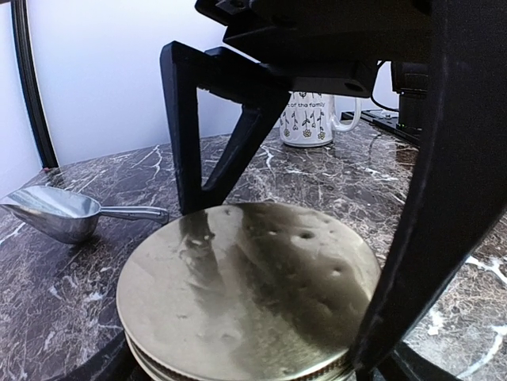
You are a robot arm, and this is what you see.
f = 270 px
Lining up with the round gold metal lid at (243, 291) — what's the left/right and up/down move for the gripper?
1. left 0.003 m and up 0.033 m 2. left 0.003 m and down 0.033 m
1
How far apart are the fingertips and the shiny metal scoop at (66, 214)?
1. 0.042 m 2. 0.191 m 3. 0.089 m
2
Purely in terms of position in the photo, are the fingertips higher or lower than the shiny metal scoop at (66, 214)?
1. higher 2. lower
2
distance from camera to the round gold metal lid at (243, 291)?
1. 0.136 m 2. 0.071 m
2
